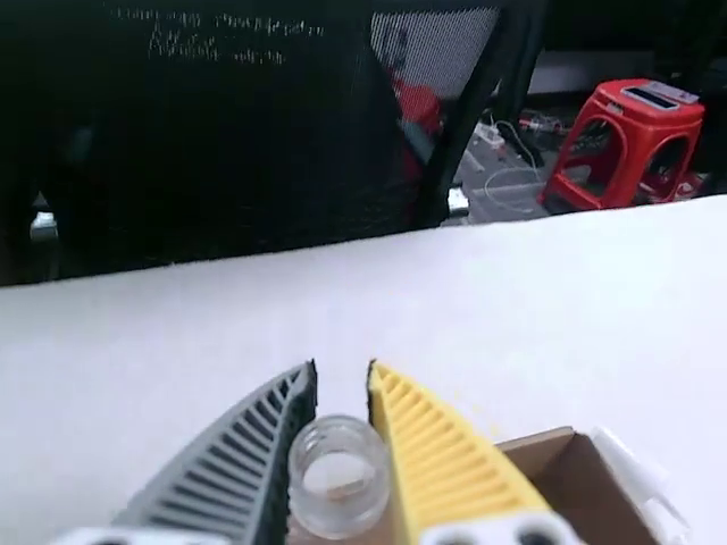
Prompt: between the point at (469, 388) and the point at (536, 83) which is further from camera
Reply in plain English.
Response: the point at (536, 83)

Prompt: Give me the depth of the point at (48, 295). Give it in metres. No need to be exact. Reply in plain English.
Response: The camera is 0.38 m from the point at (48, 295).

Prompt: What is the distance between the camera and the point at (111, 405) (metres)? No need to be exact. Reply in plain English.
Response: Somewhere near 0.31 m.

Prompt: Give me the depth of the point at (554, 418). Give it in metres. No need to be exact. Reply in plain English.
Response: Depth: 0.30 m.

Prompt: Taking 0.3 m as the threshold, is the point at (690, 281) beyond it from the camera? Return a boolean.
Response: true

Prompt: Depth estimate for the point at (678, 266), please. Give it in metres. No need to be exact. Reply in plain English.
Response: 0.41 m, roughly.

